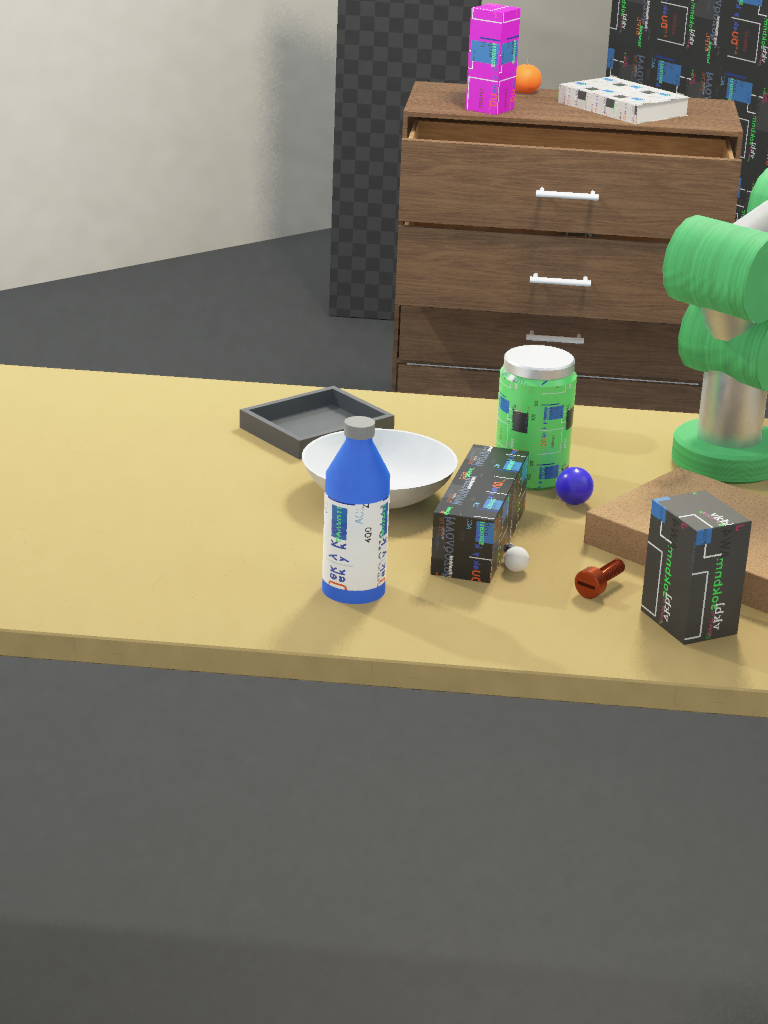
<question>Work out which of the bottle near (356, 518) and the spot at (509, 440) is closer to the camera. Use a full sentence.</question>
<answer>When the bottle near (356, 518) and the spot at (509, 440) are compared by distance to the camera, the closer is the bottle near (356, 518).</answer>
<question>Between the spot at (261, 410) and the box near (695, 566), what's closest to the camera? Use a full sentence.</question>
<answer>Comparing the spot at (261, 410) and the box near (695, 566), the smaller distance from the camera belongs to the box near (695, 566).</answer>
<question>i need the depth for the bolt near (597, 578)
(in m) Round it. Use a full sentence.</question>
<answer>Looking through the camera, the bolt near (597, 578) is about 2.0 meters away.</answer>
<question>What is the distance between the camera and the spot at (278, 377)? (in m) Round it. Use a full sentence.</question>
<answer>The photo places the spot at (278, 377) at a depth of 4.7 meters.</answer>
